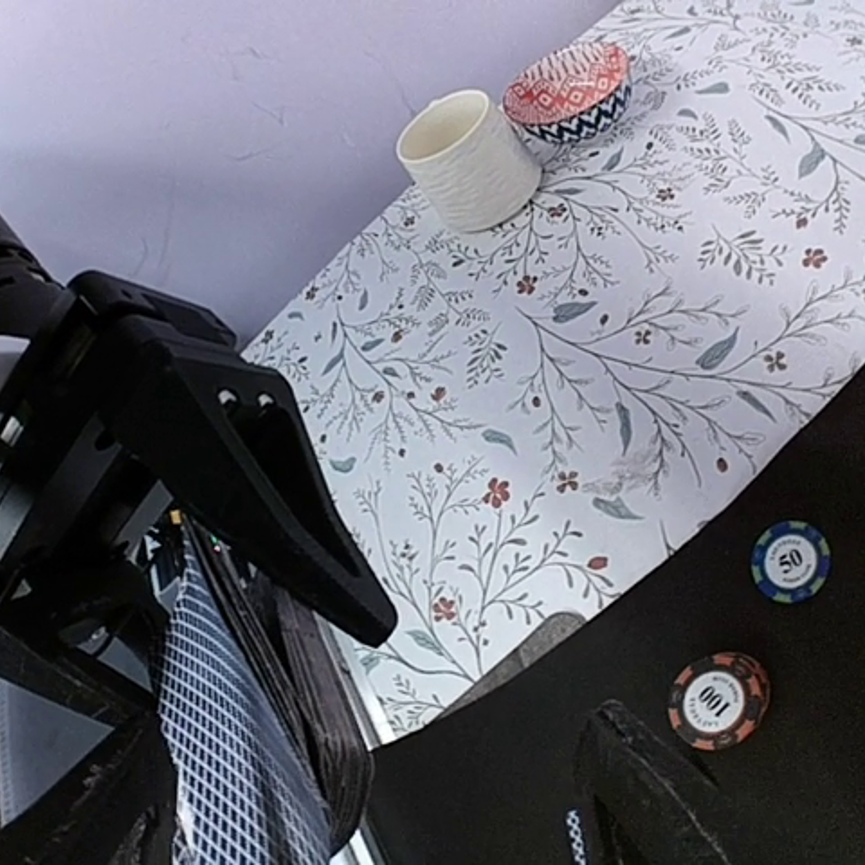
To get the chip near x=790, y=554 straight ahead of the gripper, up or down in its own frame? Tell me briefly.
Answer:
Move the gripper down.
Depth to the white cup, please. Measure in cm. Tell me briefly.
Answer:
Close to 42.9 cm.
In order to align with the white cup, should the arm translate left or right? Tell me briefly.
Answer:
Easy: right.
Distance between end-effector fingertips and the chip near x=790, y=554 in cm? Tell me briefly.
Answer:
Estimated at 24.6 cm.
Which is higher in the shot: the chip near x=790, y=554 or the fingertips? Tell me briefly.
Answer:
In the shot, the chip near x=790, y=554 appears higher than the fingertips.
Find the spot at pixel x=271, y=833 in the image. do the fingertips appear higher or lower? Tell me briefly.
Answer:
The fingertips are higher in the image.
